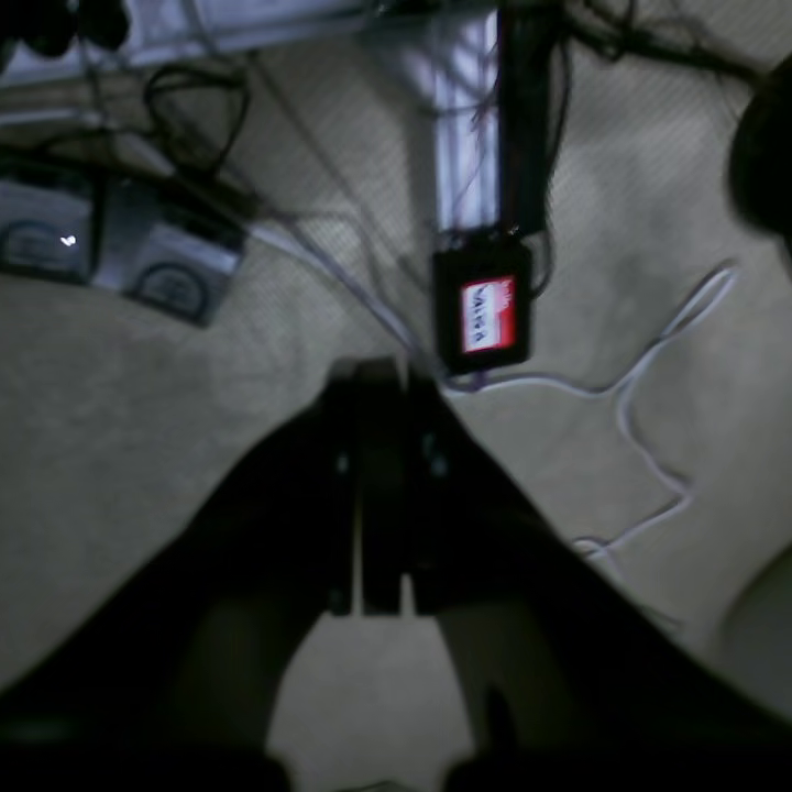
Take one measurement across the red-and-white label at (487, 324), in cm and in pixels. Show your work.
Physical span ≈ 6.9 cm
Endpoints: (487, 281), (488, 349)
Span in the image = √((488 − 487)² + (349 − 281)²) = 68 px
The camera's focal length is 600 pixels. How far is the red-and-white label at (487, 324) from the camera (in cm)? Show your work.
Distance = focal length × physical span ÷ span in the image = 600 × 6.9 ÷ 68 = 60.9 cm
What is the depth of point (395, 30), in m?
0.50
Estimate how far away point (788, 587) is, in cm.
100.0
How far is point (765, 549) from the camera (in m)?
1.00
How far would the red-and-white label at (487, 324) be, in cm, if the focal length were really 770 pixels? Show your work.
Distance = focal length × physical span ÷ span in the image = 770 × 6.9 ÷ 68 = 78.1 cm
